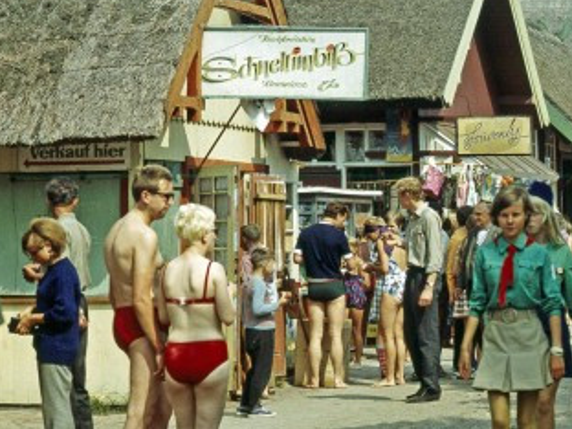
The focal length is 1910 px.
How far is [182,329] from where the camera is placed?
10.2 meters

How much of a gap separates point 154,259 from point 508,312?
1971 mm

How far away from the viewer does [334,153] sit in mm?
26459

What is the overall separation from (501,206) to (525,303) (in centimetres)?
56

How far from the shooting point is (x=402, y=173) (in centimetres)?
2637

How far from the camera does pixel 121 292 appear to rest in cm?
1063

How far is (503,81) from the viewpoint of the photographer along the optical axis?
31218 mm

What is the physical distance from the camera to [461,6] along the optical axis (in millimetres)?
26541

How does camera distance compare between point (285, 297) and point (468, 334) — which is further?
point (285, 297)

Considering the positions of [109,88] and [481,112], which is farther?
[481,112]

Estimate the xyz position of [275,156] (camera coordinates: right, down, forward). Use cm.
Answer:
(-11, -64, 2132)

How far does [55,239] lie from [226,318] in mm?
1898

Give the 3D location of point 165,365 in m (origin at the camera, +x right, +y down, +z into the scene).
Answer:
(-0.64, 0.81, 10.21)

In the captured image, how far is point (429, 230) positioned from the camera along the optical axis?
17188mm

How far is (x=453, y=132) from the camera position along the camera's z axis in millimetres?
27950

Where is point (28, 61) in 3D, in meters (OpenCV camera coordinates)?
(-2.39, -1.42, 17.86)

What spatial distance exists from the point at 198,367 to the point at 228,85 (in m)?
7.40

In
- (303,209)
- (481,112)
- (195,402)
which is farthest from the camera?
(481,112)

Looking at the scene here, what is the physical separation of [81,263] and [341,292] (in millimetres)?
5638

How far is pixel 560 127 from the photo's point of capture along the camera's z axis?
1279 inches

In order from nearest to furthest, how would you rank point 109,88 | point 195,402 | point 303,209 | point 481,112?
point 195,402
point 109,88
point 303,209
point 481,112

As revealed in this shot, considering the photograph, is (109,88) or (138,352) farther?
(109,88)

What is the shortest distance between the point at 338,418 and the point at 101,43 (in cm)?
440
